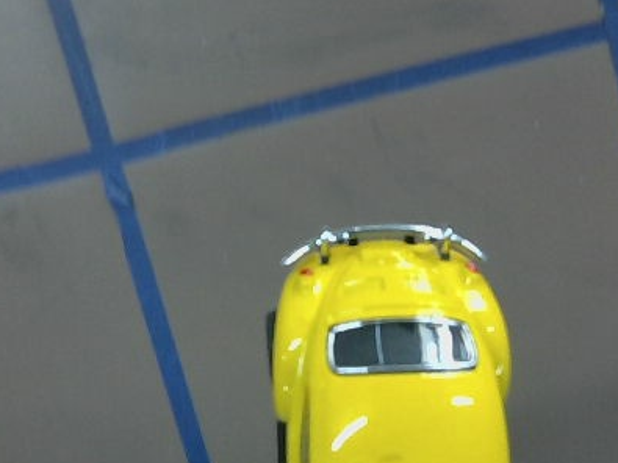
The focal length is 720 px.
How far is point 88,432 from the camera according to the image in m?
0.335

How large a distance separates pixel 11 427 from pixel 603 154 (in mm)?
303

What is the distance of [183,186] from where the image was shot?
0.332 metres

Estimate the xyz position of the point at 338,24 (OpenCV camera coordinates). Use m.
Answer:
(0.014, -0.092, 0.330)

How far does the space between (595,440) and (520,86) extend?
174 millimetres

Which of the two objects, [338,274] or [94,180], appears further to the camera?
[94,180]

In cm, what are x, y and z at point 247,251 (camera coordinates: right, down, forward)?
(-2.8, 0.9, 33.3)

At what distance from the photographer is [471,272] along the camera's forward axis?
142 millimetres

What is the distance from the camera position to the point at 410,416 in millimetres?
123

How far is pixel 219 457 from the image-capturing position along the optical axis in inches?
13.26

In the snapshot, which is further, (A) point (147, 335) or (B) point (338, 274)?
(A) point (147, 335)

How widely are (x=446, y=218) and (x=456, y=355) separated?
213 millimetres

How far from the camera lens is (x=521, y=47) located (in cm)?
33.3

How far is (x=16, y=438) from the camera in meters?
0.334

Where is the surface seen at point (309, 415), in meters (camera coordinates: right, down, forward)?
(0.000, 0.034, 0.131)

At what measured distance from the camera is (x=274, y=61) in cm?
33.0

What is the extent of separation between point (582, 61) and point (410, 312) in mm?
248

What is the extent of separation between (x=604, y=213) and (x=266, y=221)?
159 millimetres

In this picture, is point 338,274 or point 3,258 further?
point 3,258

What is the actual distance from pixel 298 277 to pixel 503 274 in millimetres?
212

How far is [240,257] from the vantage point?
33.3 cm
